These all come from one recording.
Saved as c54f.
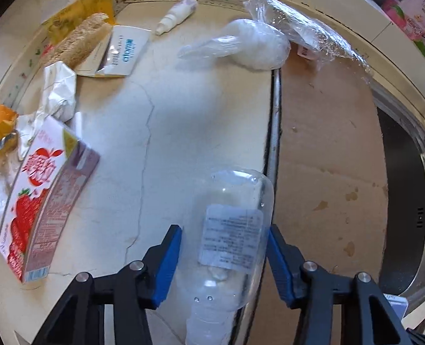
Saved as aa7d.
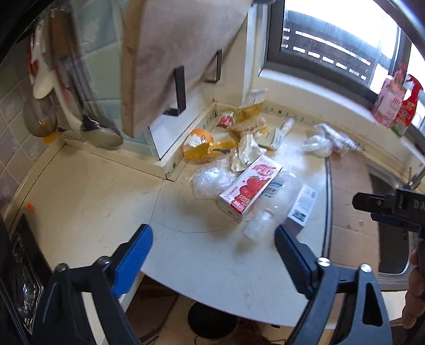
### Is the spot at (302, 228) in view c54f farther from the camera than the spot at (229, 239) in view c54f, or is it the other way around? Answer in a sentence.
The spot at (302, 228) in view c54f is farther.

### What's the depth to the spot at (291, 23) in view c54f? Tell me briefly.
Maybe 131 millimetres.

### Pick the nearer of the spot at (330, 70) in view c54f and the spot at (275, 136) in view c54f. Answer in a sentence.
The closer one is the spot at (275, 136) in view c54f.

